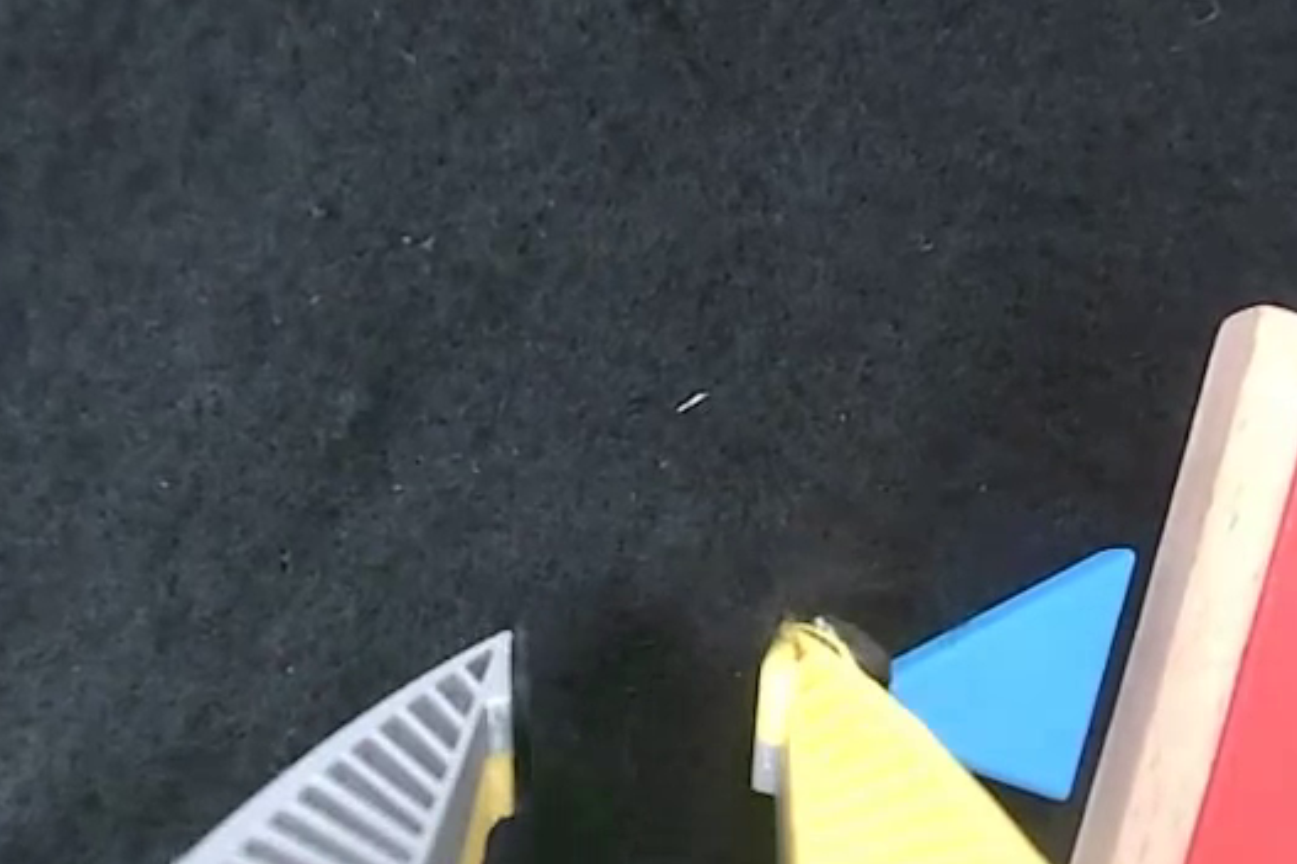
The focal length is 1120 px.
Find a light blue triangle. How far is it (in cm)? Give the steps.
Pixel: (1025, 673)
Endpoints: (940, 633), (1104, 678)
Span in the image = √((1104 - 940)² + (678 - 633)²) = 170 px
True span ≈ 2.1 cm
Distance = focal length × true span / span in the image = 1120 × 2.1 / 170 = 13.8 cm
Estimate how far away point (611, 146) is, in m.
0.147
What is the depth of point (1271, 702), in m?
0.145
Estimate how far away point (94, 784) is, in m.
0.137
